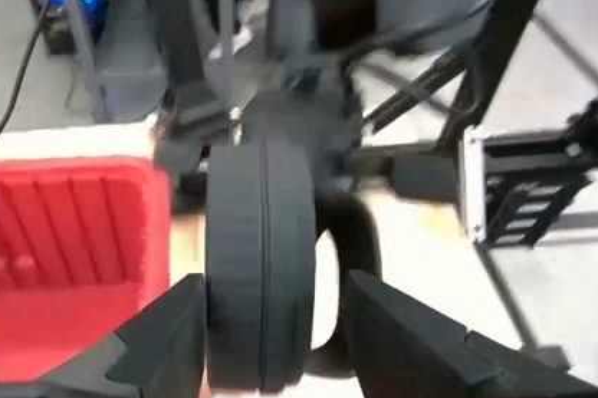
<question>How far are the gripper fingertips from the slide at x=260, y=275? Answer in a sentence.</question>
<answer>Distance from the claw tips to the slide at x=260, y=275 is estimated at 0.9 cm.</answer>
